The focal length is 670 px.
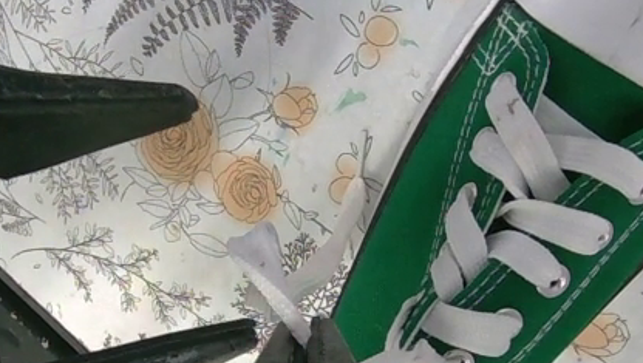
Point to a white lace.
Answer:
[269, 266]

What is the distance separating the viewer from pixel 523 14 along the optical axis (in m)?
0.204

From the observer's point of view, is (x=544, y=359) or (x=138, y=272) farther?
(x=138, y=272)

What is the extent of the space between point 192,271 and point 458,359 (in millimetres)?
146

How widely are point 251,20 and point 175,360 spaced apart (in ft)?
0.535

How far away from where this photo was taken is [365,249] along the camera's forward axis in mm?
234

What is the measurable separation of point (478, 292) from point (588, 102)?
0.202 ft

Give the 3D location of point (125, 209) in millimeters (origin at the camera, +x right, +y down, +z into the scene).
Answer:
(-89, 13, 303)

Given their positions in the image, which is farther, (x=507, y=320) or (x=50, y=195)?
(x=50, y=195)

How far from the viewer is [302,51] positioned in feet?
0.881

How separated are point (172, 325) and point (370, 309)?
0.373 ft

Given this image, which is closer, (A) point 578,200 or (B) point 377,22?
(A) point 578,200

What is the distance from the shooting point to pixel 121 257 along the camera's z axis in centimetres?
30.6

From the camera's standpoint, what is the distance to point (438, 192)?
214 mm

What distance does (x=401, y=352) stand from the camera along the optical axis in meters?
0.184

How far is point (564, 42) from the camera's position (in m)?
0.195

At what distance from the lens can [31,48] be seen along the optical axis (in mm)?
319

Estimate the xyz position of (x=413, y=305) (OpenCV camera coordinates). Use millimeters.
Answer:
(26, 36, 192)
